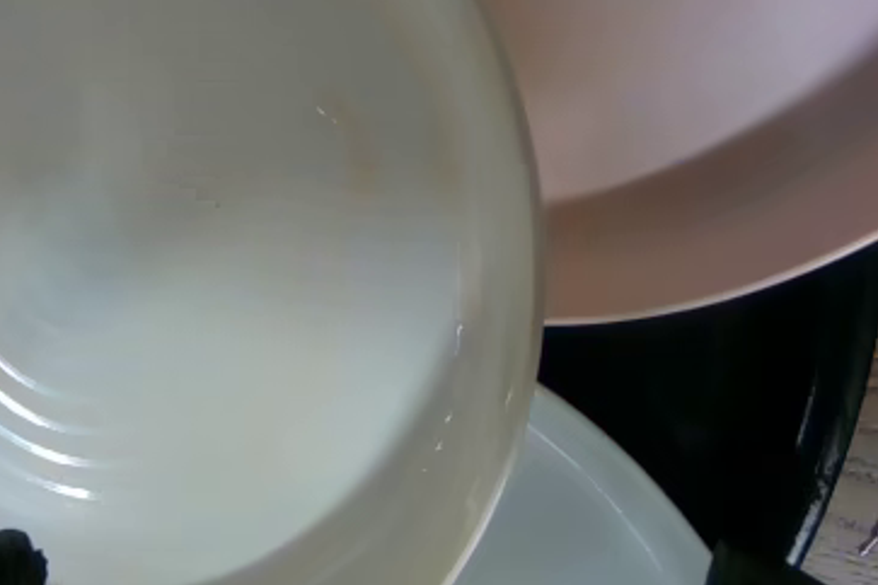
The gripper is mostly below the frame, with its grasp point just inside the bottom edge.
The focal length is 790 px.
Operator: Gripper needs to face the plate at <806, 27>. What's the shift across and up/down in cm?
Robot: Right by 6.9 centimeters; up by 5.7 centimeters
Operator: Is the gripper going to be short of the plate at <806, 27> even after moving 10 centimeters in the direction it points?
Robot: Nope
